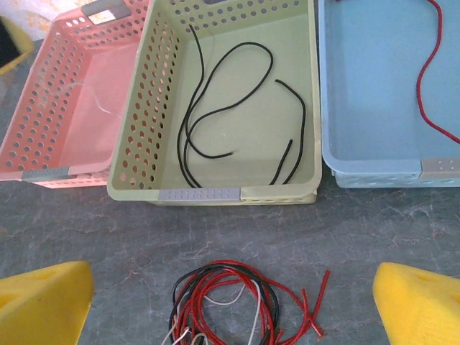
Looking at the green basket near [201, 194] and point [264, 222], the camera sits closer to the green basket near [201, 194].
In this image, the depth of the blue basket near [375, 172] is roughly 19.9 centimetres.
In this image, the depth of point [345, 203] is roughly 28.0 centimetres.
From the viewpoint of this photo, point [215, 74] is 39.8 centimetres away.
